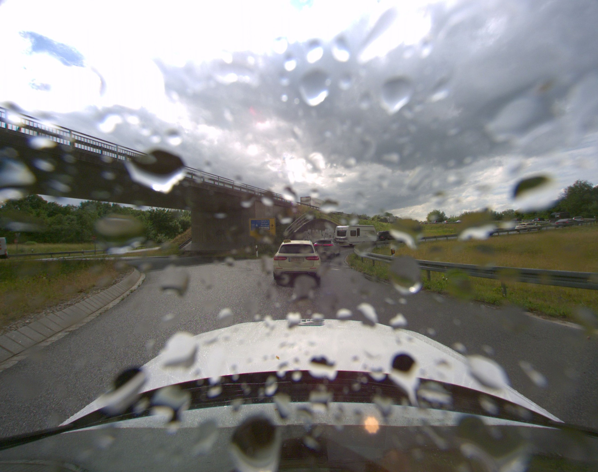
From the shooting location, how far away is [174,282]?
798cm

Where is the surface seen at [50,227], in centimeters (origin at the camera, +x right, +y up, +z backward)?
(-5758, 161, -5089)

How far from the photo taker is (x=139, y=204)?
76.5ft

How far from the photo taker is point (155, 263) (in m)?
14.8

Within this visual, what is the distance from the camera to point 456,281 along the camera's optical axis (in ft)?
21.9

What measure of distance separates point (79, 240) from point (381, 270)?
222 ft

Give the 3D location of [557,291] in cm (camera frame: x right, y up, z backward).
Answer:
(706, -155, -621)

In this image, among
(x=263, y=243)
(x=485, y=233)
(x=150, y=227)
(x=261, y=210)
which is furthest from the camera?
(x=150, y=227)

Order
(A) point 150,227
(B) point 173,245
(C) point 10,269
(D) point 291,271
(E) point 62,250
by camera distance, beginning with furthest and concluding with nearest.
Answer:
(A) point 150,227, (E) point 62,250, (B) point 173,245, (C) point 10,269, (D) point 291,271

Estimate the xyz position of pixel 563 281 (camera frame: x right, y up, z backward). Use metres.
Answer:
(5.22, -0.92, -4.49)

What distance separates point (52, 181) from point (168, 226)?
214 ft

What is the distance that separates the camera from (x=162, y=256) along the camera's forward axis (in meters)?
27.1

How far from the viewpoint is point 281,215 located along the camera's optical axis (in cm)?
3185

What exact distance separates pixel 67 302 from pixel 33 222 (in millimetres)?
68387

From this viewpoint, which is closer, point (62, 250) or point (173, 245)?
point (173, 245)

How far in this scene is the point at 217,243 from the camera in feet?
97.8

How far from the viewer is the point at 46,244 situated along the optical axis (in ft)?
153

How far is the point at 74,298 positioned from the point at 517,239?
37257 millimetres

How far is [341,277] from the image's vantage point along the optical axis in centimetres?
882

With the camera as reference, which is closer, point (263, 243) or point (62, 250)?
point (263, 243)

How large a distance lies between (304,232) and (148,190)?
16908 millimetres

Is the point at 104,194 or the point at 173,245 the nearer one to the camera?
the point at 104,194

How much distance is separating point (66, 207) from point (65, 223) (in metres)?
21.5
